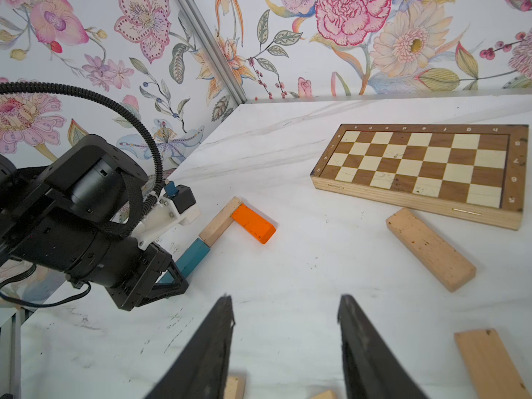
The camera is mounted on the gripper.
the orange block located at column 252, row 224 lateral displacement: 5.2 cm left
